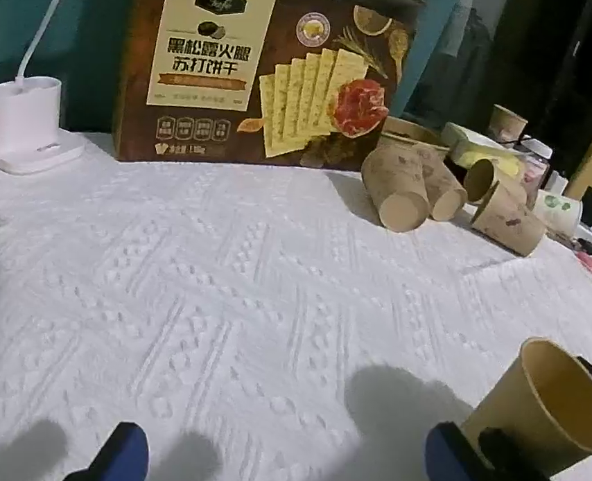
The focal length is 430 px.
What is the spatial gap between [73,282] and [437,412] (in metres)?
0.25

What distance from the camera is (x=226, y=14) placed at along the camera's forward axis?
0.39 metres

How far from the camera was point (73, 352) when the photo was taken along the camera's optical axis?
205mm

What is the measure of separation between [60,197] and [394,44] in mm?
414

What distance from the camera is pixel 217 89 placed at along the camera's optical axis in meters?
0.43

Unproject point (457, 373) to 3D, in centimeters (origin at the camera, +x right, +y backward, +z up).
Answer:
(11.9, -28.4, -9.3)

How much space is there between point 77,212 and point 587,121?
129.6cm

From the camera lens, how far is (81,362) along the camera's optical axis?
20.2 cm

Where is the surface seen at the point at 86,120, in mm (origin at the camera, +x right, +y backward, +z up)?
(-270, -500, 168)

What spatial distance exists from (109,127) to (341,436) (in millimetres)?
485

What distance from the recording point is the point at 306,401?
0.744ft

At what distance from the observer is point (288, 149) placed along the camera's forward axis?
51.4cm

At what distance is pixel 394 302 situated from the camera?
0.34 meters

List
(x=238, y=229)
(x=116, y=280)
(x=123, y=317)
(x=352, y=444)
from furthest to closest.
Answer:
(x=238, y=229), (x=116, y=280), (x=123, y=317), (x=352, y=444)

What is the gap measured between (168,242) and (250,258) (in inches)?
2.59

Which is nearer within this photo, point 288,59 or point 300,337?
point 300,337

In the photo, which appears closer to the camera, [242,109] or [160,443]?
[160,443]

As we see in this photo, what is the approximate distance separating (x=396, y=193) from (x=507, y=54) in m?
1.14

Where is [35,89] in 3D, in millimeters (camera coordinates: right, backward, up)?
(-262, -361, 167)

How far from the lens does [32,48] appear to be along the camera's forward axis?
0.35 metres

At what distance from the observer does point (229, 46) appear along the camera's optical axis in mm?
407

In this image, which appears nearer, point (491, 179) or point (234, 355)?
point (234, 355)

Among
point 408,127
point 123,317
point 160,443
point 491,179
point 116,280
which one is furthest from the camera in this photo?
point 408,127
